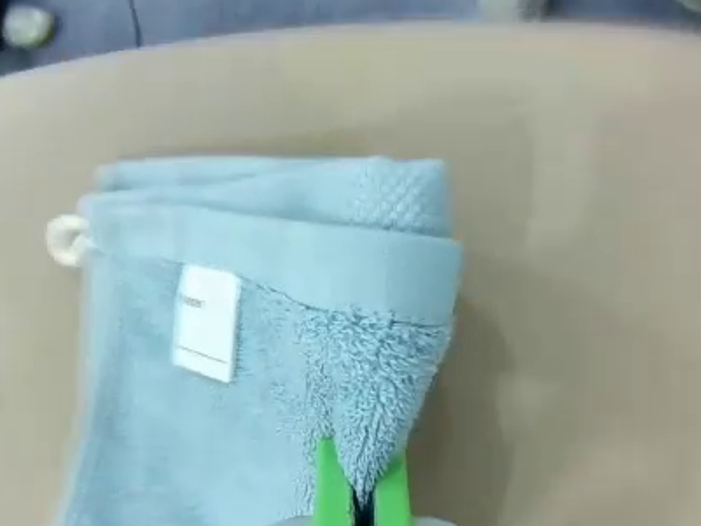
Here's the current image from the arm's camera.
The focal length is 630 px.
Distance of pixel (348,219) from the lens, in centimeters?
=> The camera sees pixel (348,219) at a depth of 14.0 centimeters.
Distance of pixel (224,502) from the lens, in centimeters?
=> The camera sees pixel (224,502) at a depth of 19.6 centimeters.
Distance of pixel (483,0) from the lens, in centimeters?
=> The camera sees pixel (483,0) at a depth of 105.9 centimeters.
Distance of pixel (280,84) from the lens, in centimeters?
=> The camera sees pixel (280,84) at a depth of 23.4 centimeters.
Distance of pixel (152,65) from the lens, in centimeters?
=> The camera sees pixel (152,65) at a depth of 25.6 centimeters.
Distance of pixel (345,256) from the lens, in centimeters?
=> The camera sees pixel (345,256) at a depth of 13.8 centimeters.
